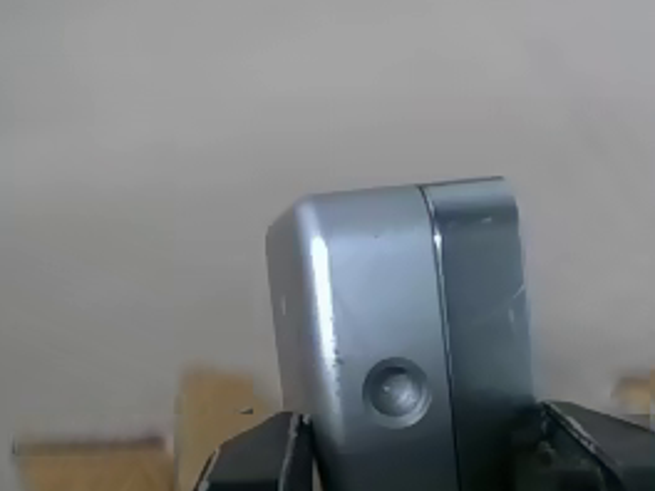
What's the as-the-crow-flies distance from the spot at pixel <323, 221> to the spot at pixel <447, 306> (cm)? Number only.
1.4
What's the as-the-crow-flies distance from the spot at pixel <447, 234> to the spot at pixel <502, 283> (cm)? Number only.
0.7
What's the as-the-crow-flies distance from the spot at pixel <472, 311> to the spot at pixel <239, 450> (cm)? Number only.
2.6
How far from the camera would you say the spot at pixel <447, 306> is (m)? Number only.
0.093
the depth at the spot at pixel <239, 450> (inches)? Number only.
3.3
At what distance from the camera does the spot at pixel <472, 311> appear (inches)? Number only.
3.7
